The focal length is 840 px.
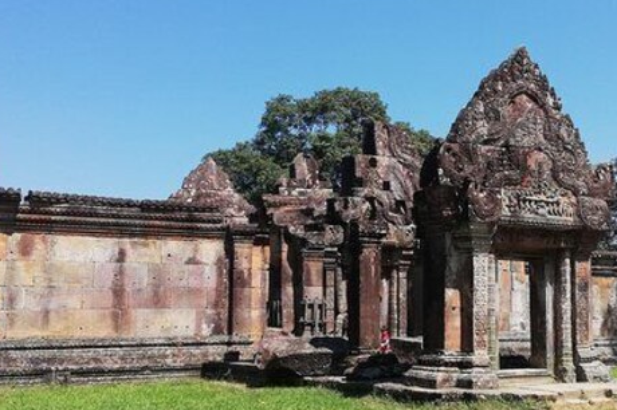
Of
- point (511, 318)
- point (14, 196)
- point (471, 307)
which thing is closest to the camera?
point (471, 307)

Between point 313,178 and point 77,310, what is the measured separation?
292 inches

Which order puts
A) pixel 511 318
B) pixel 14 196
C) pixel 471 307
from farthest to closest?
pixel 511 318
pixel 14 196
pixel 471 307

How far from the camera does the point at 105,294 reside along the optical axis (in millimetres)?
19144

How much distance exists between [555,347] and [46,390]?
9.42 meters

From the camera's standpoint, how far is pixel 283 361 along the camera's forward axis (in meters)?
16.6

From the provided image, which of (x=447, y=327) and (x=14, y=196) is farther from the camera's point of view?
(x=14, y=196)

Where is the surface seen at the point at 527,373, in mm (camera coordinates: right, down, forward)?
(3750, 2889, 14067)

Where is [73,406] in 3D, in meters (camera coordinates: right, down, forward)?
(-3.58, 3.10, 13.38)

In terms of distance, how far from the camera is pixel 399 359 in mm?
15483

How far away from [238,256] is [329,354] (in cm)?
424

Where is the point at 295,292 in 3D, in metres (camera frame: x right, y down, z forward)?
(-0.28, 2.08, 20.07)

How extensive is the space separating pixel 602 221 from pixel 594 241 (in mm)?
406

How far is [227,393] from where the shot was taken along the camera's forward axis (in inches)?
601

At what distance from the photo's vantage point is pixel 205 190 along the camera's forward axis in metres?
23.5

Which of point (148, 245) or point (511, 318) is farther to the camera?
point (511, 318)

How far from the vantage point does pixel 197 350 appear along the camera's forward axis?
765 inches

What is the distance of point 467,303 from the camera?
13.2m

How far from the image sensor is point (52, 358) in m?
18.1

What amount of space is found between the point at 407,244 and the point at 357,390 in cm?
579

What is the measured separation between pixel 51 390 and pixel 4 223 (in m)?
4.01

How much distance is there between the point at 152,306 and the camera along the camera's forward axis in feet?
64.0

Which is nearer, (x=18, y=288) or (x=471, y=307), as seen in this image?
(x=471, y=307)
